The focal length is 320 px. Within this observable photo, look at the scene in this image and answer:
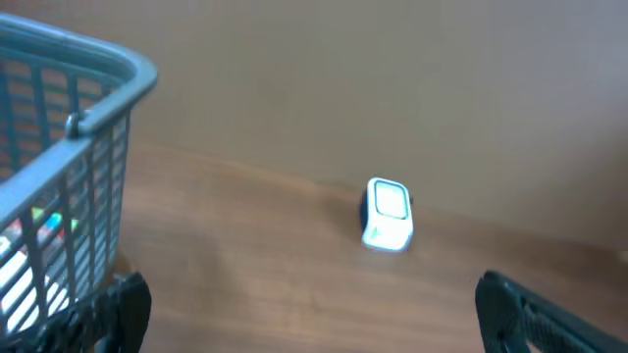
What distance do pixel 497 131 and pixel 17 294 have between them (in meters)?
0.77

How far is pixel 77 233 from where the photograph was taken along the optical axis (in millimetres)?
241

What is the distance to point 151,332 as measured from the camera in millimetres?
381

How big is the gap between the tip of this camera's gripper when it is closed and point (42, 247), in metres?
0.21

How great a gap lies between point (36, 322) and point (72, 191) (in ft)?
0.35

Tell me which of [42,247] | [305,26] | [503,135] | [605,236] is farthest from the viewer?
[605,236]

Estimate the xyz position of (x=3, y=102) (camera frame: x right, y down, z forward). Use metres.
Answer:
(-0.327, -0.078, 0.330)

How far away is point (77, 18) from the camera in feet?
1.78

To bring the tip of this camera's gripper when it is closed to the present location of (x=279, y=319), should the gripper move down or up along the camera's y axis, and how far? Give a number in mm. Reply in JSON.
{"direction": "down", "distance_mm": 165}

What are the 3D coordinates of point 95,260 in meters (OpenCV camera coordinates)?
(-0.200, 0.076, 0.286)

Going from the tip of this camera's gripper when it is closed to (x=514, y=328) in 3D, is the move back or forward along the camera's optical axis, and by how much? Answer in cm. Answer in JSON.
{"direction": "back", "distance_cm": 1.9}

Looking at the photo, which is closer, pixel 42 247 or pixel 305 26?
pixel 42 247

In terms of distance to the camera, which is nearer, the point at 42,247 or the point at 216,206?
the point at 42,247

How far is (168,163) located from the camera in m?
0.66

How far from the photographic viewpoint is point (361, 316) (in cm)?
48.7

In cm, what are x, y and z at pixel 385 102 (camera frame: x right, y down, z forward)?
(13.9, -15.0, 64.0)

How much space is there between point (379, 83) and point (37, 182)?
22.02 inches

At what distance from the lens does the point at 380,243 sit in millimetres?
611

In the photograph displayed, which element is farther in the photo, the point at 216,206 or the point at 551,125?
the point at 551,125

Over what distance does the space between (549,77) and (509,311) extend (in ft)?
2.35

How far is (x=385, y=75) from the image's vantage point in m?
0.61

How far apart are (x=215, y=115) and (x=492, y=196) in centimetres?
67.3

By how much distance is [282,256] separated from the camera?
0.54 m

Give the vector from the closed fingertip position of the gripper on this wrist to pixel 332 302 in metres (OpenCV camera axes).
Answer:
(0.026, 0.161, 0.397)

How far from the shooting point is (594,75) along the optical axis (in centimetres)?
61.5

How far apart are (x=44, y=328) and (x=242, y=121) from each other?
619mm

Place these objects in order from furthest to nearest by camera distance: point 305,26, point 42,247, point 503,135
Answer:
point 503,135, point 305,26, point 42,247
